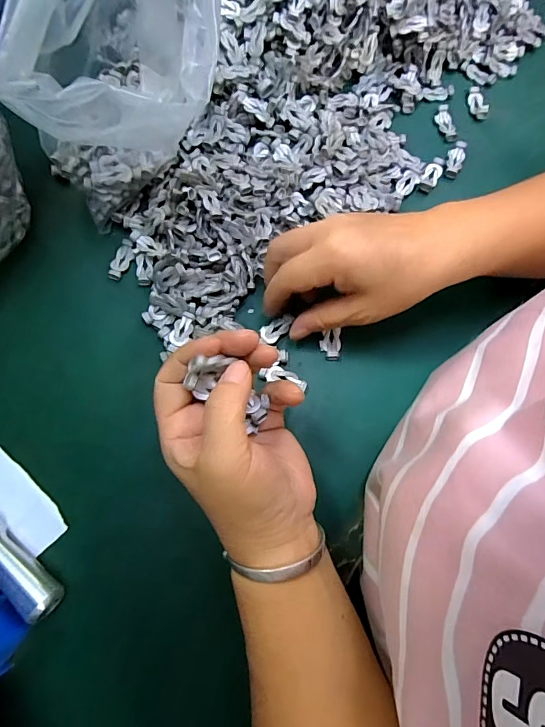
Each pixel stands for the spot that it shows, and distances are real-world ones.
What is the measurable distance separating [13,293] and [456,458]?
12.95 inches

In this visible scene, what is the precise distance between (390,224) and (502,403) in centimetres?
12.5

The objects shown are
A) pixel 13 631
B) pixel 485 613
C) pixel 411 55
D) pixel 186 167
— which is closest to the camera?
pixel 485 613

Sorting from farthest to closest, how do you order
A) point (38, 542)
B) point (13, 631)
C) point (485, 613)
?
point (38, 542), point (13, 631), point (485, 613)

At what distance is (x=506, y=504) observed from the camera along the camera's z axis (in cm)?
15.5

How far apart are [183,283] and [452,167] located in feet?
0.828

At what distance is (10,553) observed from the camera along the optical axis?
253 mm

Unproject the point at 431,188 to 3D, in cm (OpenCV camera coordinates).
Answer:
(13.5, -14.9, 35.2)

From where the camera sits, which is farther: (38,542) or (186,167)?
(186,167)

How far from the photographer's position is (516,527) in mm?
145

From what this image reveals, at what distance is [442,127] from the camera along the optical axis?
1.218 ft

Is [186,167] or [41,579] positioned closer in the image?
[41,579]

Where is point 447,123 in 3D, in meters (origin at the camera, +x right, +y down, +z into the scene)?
(0.156, -0.215, 0.370)

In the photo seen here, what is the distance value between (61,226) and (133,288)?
0.086 metres

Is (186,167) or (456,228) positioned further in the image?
(186,167)

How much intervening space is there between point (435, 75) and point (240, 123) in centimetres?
18.6

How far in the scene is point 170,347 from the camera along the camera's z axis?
29.1 centimetres

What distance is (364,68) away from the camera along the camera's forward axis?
1.229 feet

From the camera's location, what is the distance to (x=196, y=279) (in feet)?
1.027

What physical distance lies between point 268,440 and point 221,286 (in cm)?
13.1

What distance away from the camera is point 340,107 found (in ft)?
1.215

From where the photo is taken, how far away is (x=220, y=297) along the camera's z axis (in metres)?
0.313

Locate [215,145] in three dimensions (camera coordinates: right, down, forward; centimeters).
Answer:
(-4.8, -18.6, 35.2)
